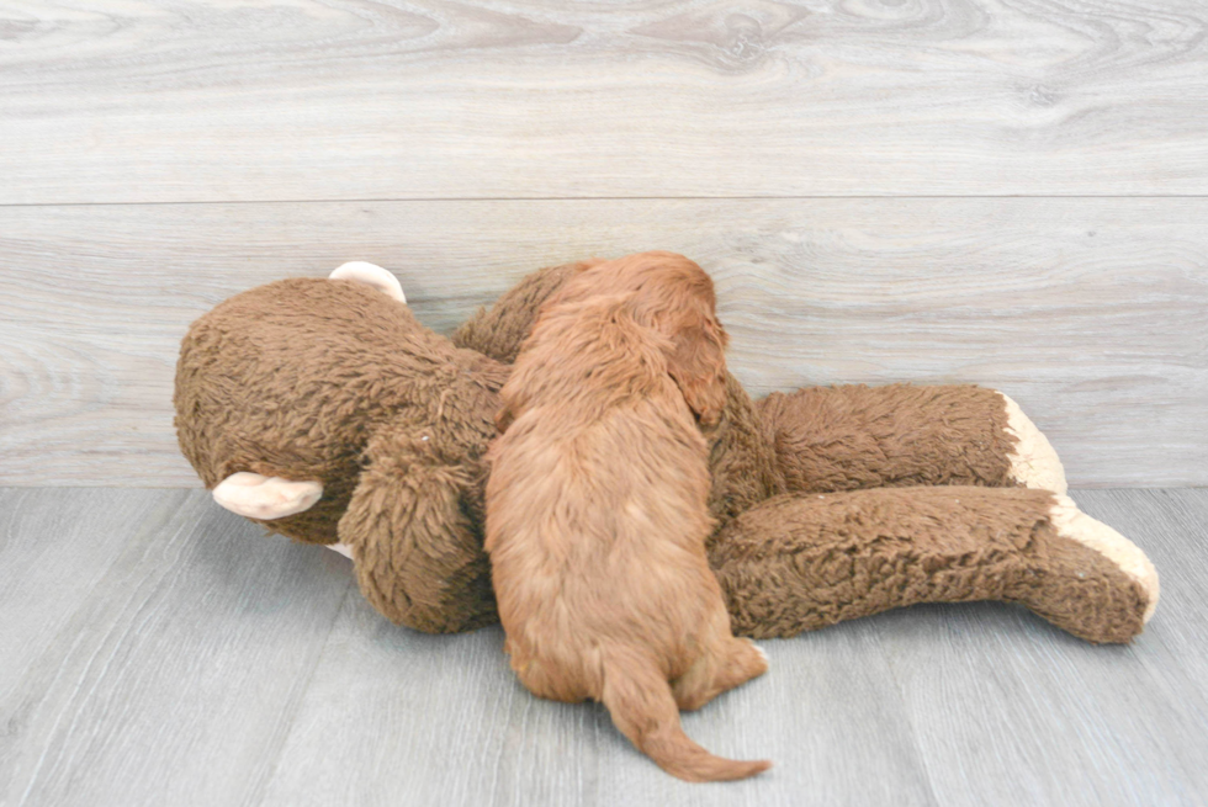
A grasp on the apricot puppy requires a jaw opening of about 11 centimeters.
